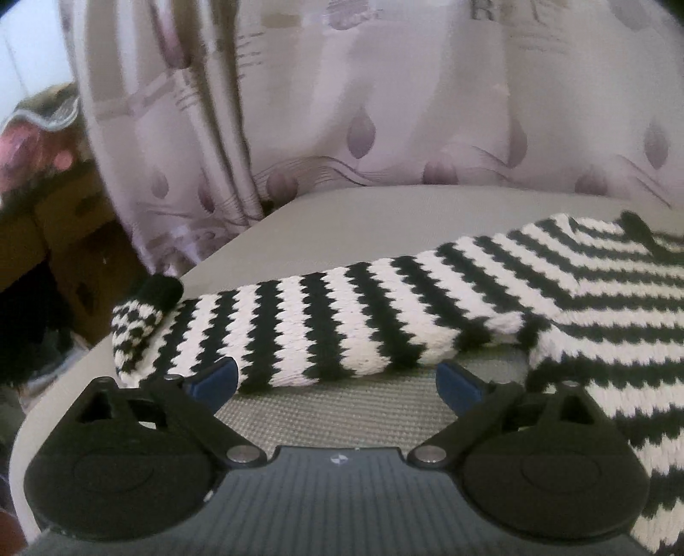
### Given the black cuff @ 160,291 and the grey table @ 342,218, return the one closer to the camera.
black cuff

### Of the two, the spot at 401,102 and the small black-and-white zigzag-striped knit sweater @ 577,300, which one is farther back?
spot at 401,102

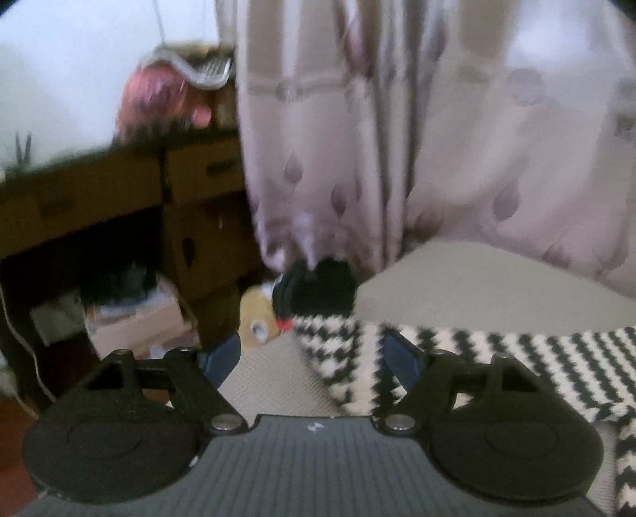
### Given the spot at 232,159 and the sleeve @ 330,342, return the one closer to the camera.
sleeve @ 330,342

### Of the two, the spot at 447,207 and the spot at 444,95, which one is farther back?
spot at 447,207

